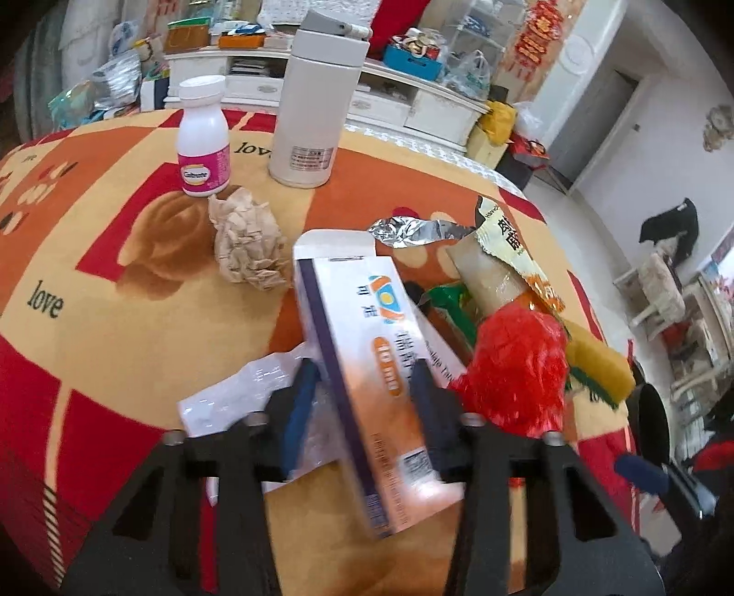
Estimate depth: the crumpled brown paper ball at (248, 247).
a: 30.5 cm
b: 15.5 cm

b

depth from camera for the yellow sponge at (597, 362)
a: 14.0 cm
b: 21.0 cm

a

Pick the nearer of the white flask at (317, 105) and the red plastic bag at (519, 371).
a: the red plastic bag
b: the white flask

a

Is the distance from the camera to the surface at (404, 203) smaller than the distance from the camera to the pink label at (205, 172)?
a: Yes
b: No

b

